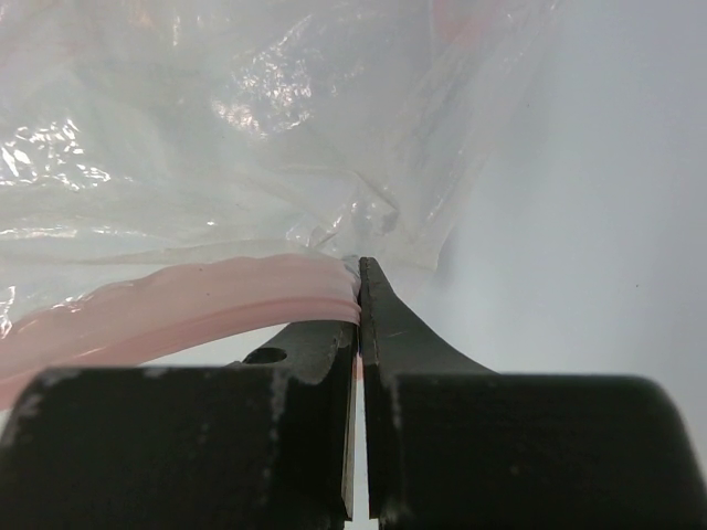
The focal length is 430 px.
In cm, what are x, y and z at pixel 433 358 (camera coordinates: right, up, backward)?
(1.3, -1.8, -7.1)

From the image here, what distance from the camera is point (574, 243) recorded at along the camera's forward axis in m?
0.204

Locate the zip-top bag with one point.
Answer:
(277, 110)

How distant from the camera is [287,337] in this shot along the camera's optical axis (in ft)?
0.292

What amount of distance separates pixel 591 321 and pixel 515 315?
3.7cm

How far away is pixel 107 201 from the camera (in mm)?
194

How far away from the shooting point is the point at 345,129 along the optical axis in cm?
20.2

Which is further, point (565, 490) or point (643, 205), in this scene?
point (643, 205)

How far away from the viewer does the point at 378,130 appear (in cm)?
20.1

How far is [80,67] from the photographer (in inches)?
7.21

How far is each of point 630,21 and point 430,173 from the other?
9.9 centimetres

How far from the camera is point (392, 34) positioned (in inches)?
7.39

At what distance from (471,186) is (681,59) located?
9.5 cm

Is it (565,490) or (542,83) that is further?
(542,83)

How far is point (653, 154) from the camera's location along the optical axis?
0.601ft

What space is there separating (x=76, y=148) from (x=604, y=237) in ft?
0.810

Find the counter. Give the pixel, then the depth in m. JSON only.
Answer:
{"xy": [619, 166], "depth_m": 0.188}

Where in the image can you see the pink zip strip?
[189,299]

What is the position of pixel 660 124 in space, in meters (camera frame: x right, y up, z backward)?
(0.130, 0.053, -0.179)
